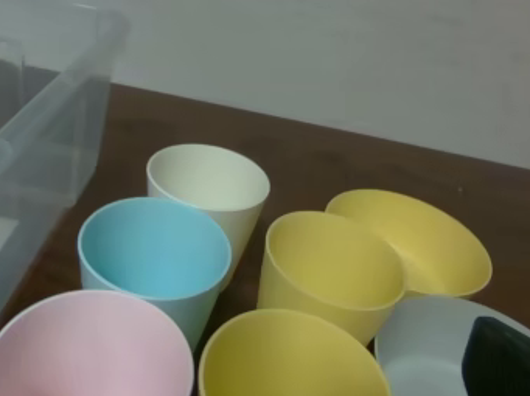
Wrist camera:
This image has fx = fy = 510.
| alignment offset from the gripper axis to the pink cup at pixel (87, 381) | Left 61mm, then down 118mm |
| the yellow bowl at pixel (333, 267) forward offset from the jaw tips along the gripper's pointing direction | 187mm |
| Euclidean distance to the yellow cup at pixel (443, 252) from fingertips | 348mm |
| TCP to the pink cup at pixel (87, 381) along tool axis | 102mm |
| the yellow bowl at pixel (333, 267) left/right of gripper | Right |
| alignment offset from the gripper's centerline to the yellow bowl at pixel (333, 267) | Right 71mm, then down 113mm |
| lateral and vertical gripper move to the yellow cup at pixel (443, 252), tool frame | Right 176mm, then down 150mm |
